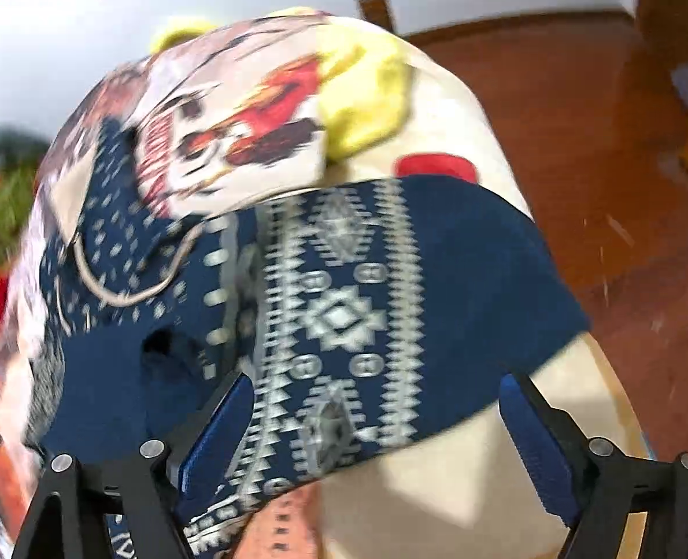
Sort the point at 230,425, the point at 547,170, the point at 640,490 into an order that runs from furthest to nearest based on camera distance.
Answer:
the point at 547,170 > the point at 230,425 > the point at 640,490

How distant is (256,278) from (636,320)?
2.806 feet

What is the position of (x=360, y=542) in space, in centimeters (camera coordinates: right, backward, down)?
(0.5, -13.4, 12.3)

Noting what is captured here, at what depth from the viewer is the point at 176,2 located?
3.088 ft

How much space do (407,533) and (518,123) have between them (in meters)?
1.173

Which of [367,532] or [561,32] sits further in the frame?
[561,32]

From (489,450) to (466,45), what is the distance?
1.621 metres

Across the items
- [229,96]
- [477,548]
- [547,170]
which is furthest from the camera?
[547,170]

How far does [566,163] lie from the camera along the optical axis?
0.857 meters

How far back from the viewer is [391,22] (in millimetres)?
667

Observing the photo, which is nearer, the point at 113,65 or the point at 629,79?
the point at 629,79

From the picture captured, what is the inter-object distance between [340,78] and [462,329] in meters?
0.298

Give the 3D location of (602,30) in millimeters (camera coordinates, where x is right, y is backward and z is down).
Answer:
(1244, -1073, -1249)

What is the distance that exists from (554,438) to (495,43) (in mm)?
1671

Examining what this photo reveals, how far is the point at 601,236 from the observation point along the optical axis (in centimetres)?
73.8

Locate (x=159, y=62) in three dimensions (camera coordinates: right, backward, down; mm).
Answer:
(-393, -563, -443)

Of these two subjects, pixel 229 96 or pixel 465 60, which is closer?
pixel 229 96

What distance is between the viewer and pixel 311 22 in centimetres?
43.3

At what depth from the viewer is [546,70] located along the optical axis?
104.8 cm

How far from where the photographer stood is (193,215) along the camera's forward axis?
247 mm

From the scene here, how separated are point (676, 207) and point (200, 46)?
4.168ft

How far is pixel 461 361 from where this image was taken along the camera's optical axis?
0.559ft

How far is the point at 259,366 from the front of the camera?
0.189 metres
